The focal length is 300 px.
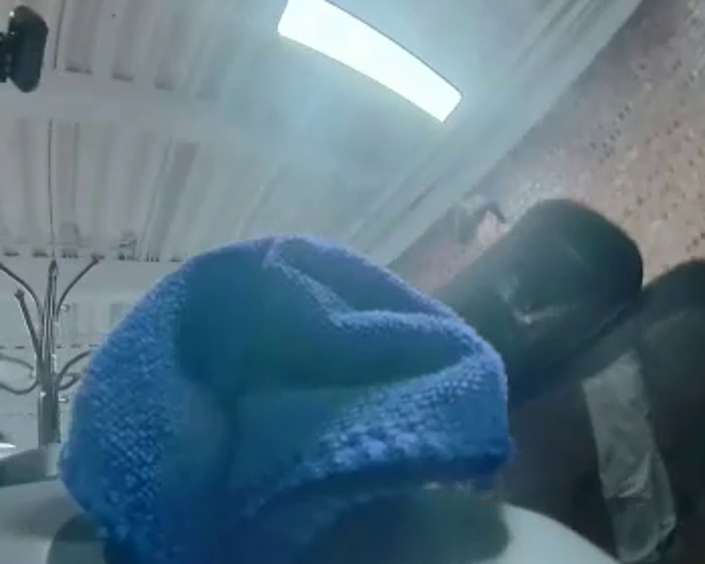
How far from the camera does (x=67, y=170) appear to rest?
1.312 m

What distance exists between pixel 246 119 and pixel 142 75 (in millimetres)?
674

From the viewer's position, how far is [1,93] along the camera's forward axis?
2.127 ft

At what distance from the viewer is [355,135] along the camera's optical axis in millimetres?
2331

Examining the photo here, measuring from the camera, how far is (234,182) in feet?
7.120

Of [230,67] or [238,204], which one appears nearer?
[230,67]

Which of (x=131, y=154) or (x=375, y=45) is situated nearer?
(x=375, y=45)

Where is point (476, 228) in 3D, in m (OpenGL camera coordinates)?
(1.004, 0.424, -2.509)

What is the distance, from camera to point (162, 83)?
130.5 centimetres

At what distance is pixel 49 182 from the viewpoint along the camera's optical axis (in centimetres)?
128.1

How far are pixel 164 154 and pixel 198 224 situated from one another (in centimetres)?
77.4

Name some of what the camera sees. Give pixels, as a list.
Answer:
- chair (685, 391)
- blue cloth (280, 405)

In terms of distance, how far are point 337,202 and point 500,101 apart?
1.604 m

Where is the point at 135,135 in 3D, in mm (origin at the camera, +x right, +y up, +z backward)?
(-1261, 946, -1447)

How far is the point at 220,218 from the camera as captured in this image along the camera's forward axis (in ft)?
7.884

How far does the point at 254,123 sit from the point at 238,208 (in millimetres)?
871

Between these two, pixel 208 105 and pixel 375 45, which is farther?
pixel 208 105

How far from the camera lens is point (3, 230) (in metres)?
1.247
